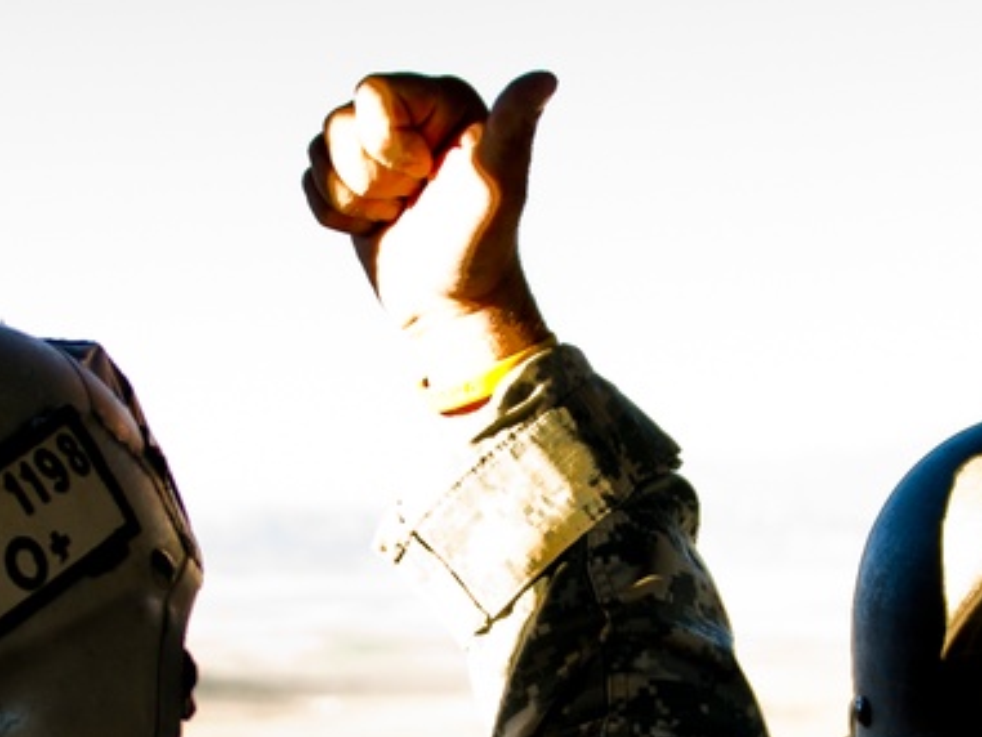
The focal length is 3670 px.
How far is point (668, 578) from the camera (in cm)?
158.2
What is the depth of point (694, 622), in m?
1.58
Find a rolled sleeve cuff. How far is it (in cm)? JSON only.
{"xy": [527, 488], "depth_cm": 157.8}
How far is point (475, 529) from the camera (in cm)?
159.2
